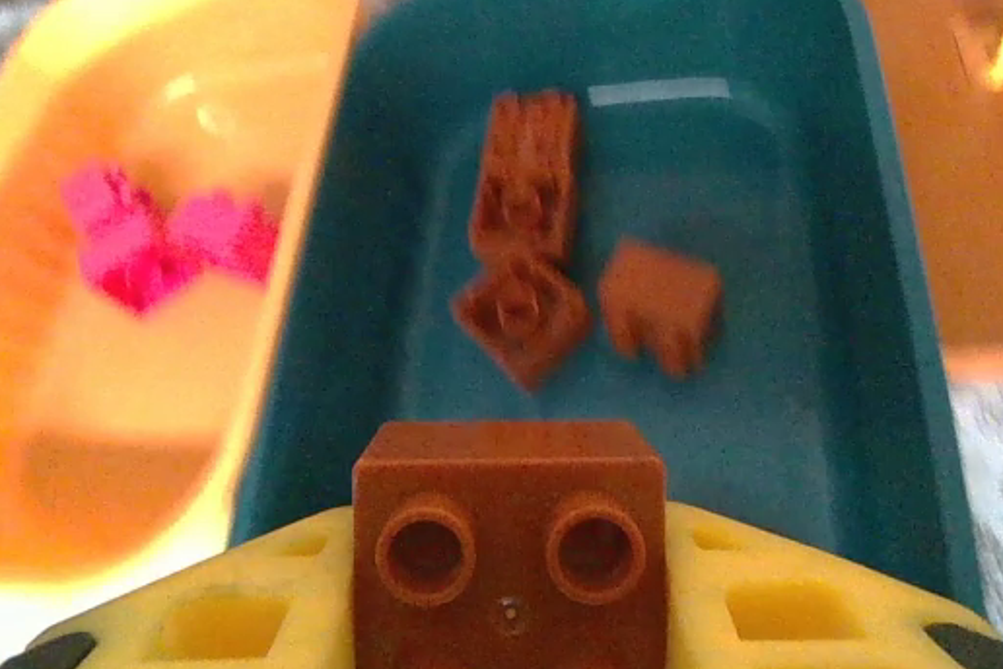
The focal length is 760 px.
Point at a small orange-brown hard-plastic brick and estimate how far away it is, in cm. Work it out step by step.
Position in the image: (523, 312)
Endpoints: (486, 272), (565, 355)
Span in the image = sqrt((565 - 486)**2 + (355 - 272)**2) = 115 px
Real span ~ 3.7 cm
Depth = focal length * real span / span in the image = 760 * 3.7 / 115 = 24.5 cm
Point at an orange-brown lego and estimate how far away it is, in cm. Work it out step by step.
Position in the image: (512, 598)
Endpoints: (354, 573), (665, 573)
Span in the image = 665 - 354 = 311 px
Real span ~ 3.0 cm
Depth = focal length * real span / span in the image = 760 * 3.0 / 311 = 7.3 cm
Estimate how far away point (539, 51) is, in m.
0.281
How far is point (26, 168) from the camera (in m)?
0.310
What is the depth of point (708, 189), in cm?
26.8
